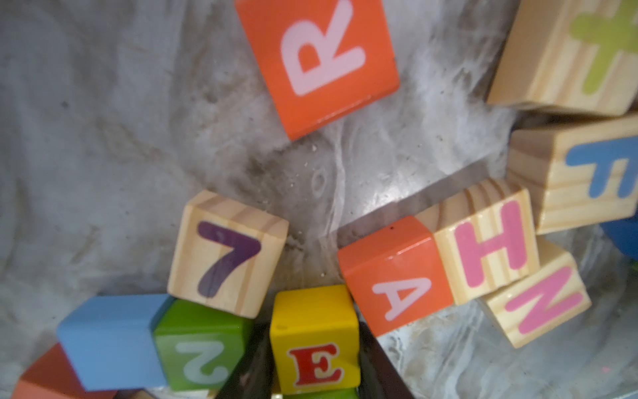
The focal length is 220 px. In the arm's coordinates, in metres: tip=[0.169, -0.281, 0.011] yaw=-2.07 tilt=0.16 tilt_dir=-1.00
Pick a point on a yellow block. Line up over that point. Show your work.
Yellow block: pixel (314, 339)
Spot straight below the gripper: (315, 334)
Error right in the picture ≈ -0.002 m
Error up in the picture ≈ 0.016 m (measured in the arm's xy plane; from this camera angle, the point appears below the landing spot)
Picture right, in the arm's axes = (cos(yaw), sin(yaw)) = (cos(-2.07), sin(-2.07)) = (-0.479, -0.878)
Picture up, in the arm's axes = (-sin(yaw), cos(yaw)) = (0.878, -0.479)
Move = error right * picture right + error up * picture up = -0.002 * (-0.479, -0.878) + 0.016 * (0.878, -0.479) = (0.015, -0.006) m
Target = tip + move = (0.169, -0.281) + (0.015, -0.006) = (0.184, -0.287) m
Distance to move = sqrt(0.015^2 + (-0.006)^2) = 0.016 m
Lined up already (within 0.02 m)? 0.016 < 0.02, so yes
